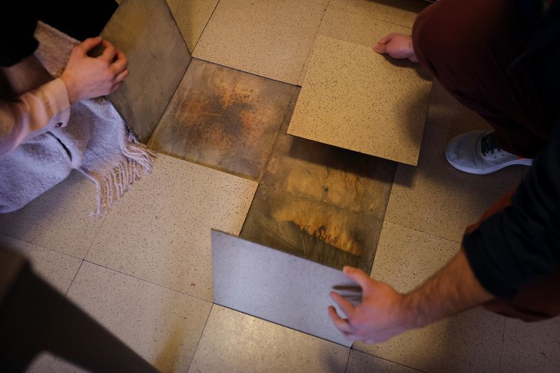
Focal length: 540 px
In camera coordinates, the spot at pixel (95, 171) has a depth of 1.25 m.
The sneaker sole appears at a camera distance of 1.26 m.
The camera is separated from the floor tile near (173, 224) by 1.24 m.
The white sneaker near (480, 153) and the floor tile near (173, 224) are 0.72 m apart.
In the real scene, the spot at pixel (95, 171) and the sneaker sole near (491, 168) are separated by 0.92 m, point to point.
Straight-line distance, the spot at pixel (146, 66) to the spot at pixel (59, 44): 0.23 m.
